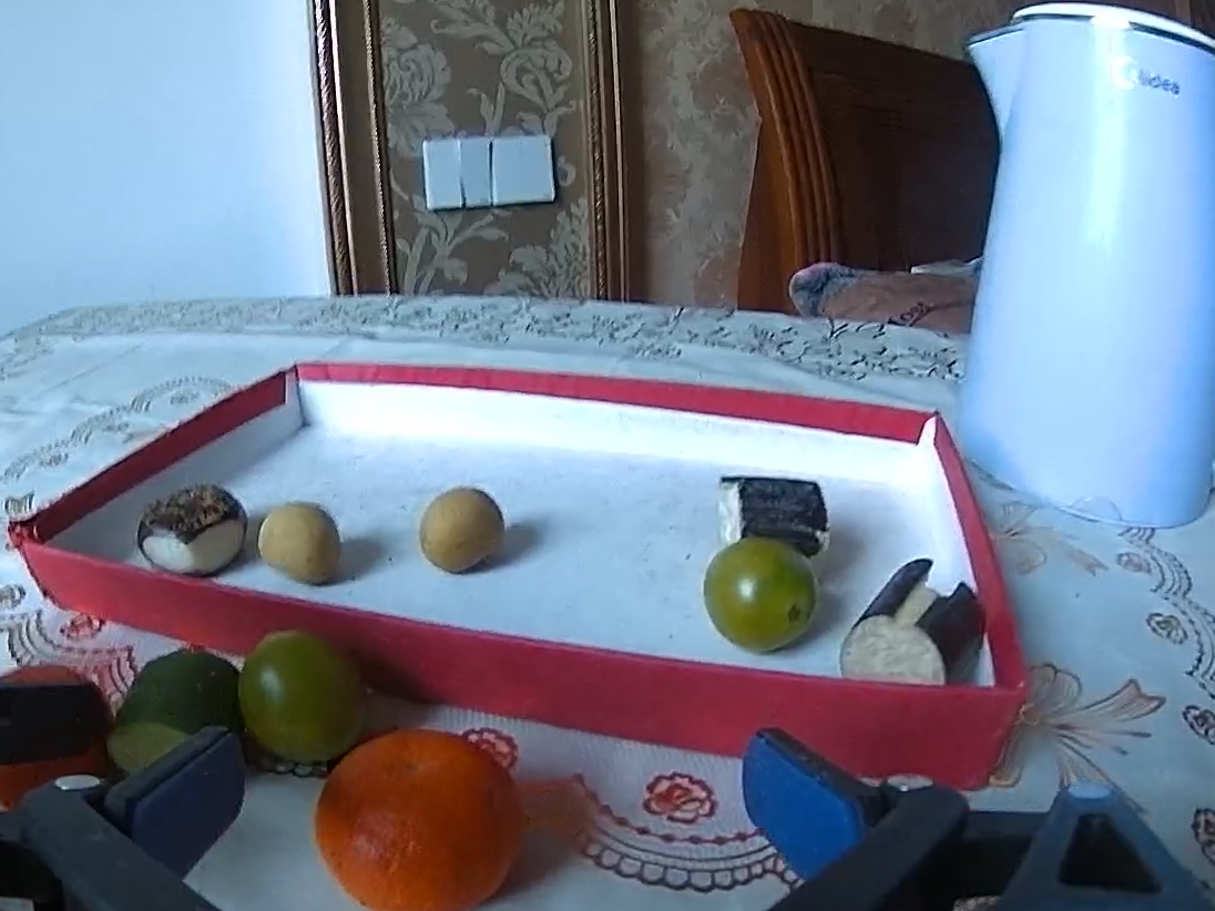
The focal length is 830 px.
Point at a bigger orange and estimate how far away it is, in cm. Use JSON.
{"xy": [416, 816], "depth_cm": 15.4}
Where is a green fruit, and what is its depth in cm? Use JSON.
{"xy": [761, 591], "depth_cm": 22.4}
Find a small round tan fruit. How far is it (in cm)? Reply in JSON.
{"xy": [459, 526], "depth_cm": 27.9}
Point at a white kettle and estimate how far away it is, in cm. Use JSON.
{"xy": [1112, 356], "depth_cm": 28.0}
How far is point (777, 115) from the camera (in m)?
1.052
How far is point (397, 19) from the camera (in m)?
0.871
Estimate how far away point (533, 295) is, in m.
1.094
